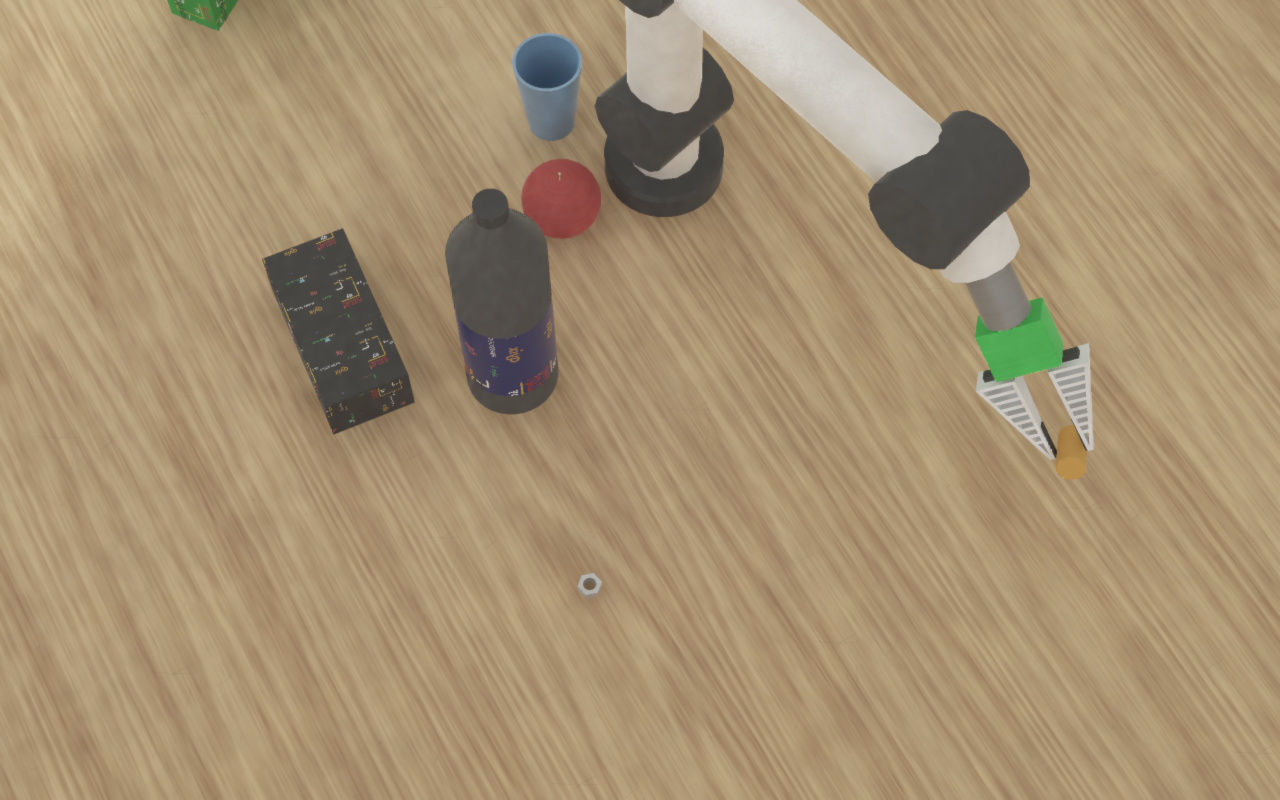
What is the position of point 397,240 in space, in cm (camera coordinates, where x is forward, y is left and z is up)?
(211.1, 23.9, 15.7)

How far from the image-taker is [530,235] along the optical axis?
1816 millimetres

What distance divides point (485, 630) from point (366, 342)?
29.2 cm

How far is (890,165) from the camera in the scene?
1.741 meters

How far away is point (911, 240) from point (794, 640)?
39.5 centimetres

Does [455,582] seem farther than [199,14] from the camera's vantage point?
No

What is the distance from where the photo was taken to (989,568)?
195.7cm

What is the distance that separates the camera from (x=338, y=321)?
2004mm

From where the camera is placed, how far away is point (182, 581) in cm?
195.6

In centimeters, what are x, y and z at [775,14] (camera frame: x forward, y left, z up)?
(176.5, -11.2, 31.7)

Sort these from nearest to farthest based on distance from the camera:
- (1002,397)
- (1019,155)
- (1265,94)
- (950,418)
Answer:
(1019,155) < (1002,397) < (950,418) < (1265,94)

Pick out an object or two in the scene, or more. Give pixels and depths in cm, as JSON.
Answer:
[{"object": "cylinder", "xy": [1070, 454], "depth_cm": 188.1}, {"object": "box", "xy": [339, 331], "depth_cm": 199.9}]

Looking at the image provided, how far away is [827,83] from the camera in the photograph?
5.744 feet

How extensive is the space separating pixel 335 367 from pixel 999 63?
75.4 centimetres

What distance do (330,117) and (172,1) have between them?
21.1cm

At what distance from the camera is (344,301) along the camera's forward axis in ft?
6.605

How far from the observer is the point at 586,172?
81.59 inches

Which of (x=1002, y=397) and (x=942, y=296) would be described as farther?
(x=942, y=296)
